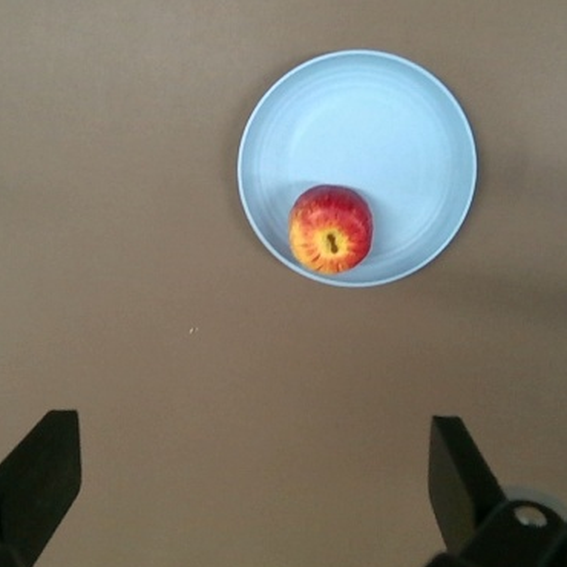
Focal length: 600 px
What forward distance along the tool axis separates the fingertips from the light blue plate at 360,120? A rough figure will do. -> 14 inches
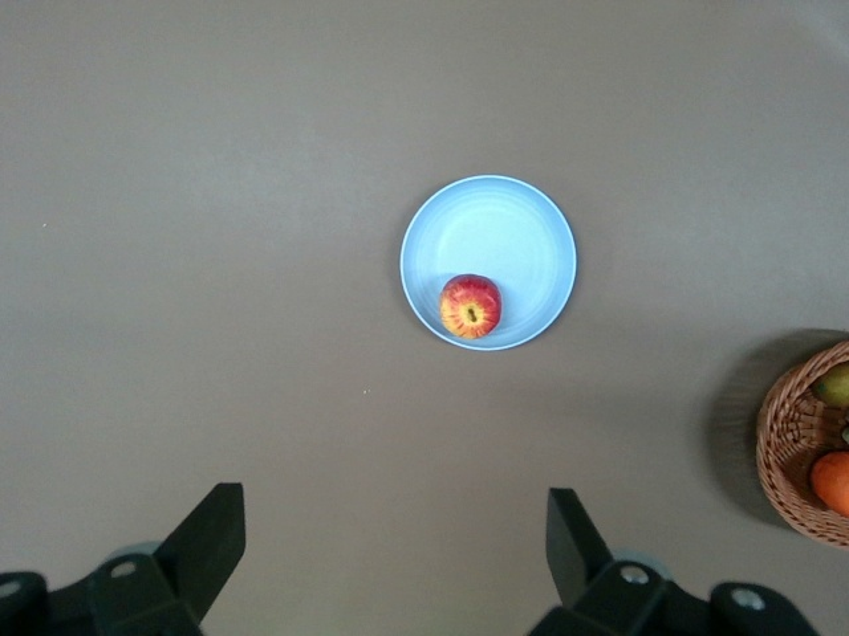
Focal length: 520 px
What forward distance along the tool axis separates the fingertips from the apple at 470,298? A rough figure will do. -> 16 inches
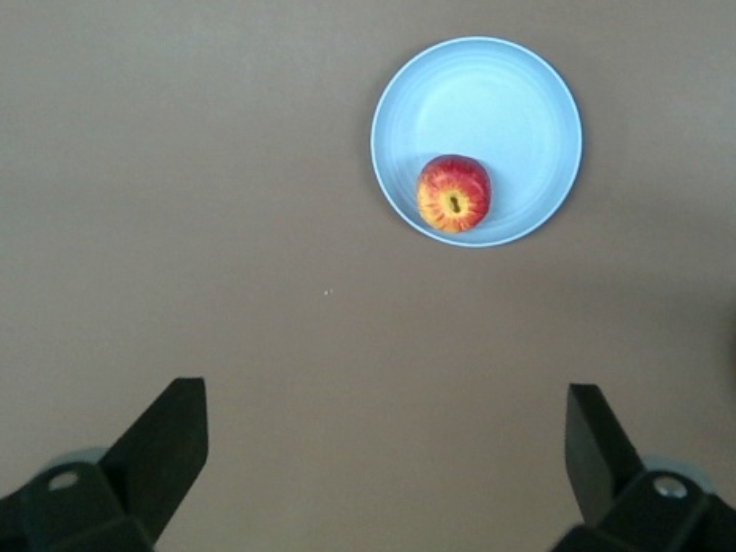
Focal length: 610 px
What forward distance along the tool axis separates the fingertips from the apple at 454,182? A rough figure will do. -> 15 inches
